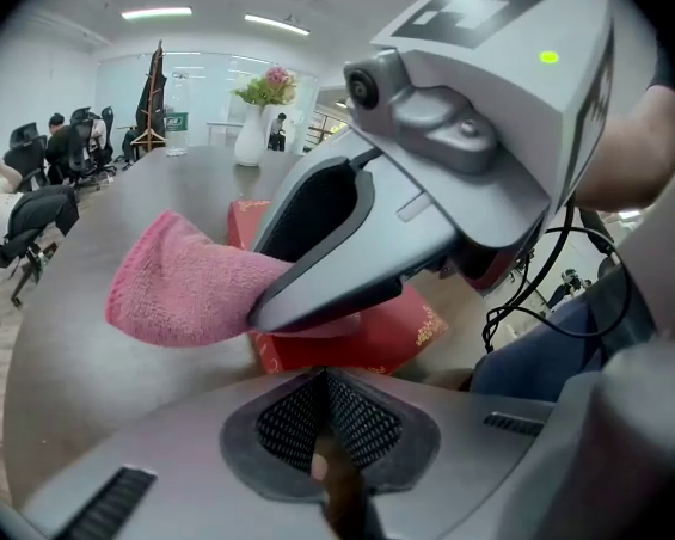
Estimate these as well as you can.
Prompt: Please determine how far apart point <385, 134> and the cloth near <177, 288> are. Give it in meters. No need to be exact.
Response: 0.14 m

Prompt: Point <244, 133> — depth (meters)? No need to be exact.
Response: 0.46 m

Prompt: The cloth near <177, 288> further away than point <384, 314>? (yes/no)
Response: No

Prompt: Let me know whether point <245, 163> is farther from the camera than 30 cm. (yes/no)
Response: Yes

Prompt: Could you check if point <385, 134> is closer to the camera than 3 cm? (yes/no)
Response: No

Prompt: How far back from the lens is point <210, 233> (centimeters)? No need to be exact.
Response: 23 cm

